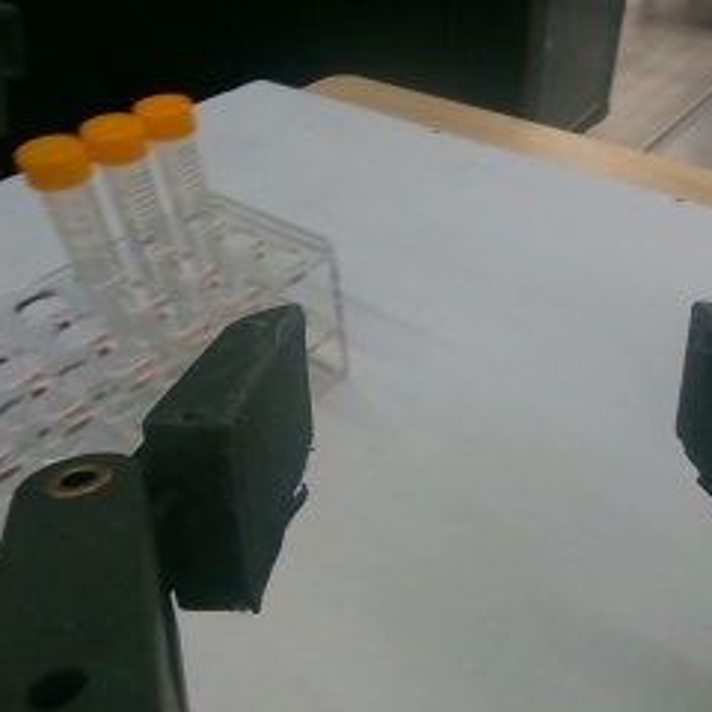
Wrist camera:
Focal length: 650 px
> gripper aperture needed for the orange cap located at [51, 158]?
2.1 centimeters
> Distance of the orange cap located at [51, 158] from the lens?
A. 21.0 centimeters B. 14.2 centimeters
A. 21.0 centimeters
